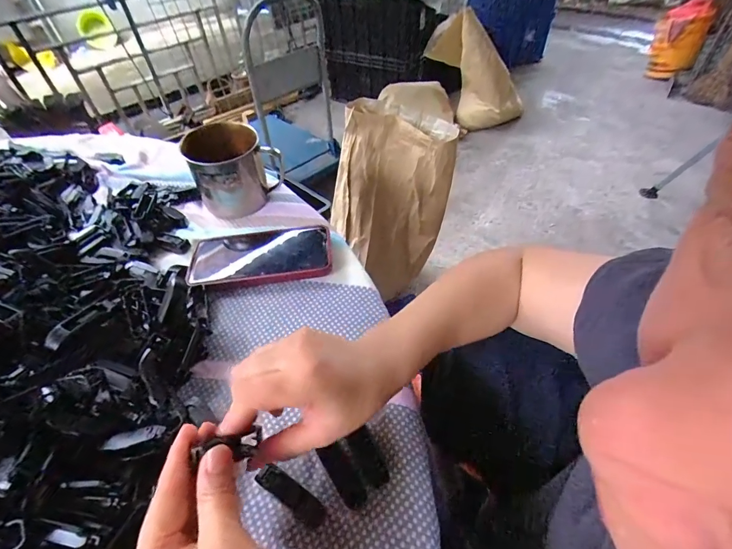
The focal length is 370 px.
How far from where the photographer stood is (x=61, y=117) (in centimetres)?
189.9

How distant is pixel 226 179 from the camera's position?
454mm

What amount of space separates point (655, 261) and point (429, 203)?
83.1 centimetres

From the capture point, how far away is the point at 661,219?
168.0 cm

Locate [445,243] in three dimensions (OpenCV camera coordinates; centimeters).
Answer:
(34.0, -13.1, 158.9)

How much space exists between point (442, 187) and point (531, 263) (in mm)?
688

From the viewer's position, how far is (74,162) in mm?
579

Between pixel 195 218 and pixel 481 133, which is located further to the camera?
pixel 481 133

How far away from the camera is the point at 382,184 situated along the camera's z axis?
109.7 centimetres

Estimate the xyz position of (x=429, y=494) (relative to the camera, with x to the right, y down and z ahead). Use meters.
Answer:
(0.046, 0.161, 0.273)

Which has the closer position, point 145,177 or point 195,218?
point 195,218

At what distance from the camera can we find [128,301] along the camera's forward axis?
1.119 feet

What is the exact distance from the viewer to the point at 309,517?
0.27 m

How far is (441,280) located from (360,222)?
0.83 metres

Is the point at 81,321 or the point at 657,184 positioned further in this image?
the point at 657,184

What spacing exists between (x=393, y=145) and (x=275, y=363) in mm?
870

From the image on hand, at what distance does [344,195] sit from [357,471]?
94.3cm

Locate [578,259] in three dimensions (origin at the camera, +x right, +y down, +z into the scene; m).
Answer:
(0.194, -0.014, 0.341)

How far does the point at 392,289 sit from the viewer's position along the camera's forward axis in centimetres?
133.9

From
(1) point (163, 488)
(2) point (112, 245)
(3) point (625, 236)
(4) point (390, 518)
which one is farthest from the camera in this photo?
(3) point (625, 236)

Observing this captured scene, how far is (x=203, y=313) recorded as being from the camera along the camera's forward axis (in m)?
0.39

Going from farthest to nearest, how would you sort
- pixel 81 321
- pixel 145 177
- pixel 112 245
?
pixel 145 177
pixel 112 245
pixel 81 321

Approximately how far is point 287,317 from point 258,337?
3.5 centimetres
